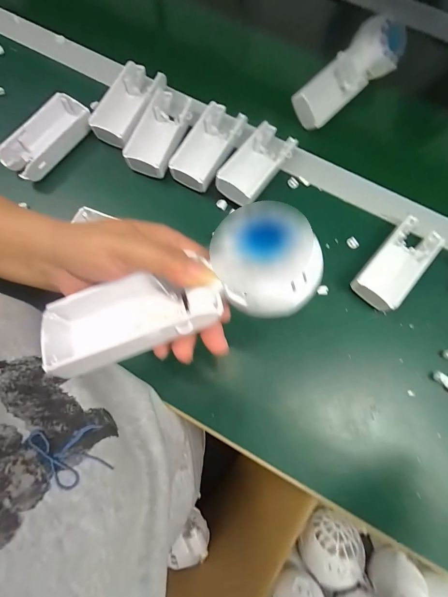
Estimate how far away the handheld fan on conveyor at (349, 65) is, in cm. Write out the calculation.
Opposite edges: (401, 24), (302, 126)
Physical span ≈ 18.1 cm
Span in pixels = √((401 - 302)² + (126 - 24)²) = 142 px
Focal length ≈ 290 px
Distance from the camera = focal length × physical span / span in pixels = 290 × 18.1 / 142 = 37.0 cm
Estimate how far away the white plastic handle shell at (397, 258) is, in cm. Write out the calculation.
Opposite edges: (433, 231), (375, 309)
Physical span ≈ 10.5 cm
Span in pixels = √((433 - 375)² + (309 - 231)²) = 97 px
Distance from the camera = focal length × physical span / span in pixels = 290 × 10.5 / 97 = 31.4 cm
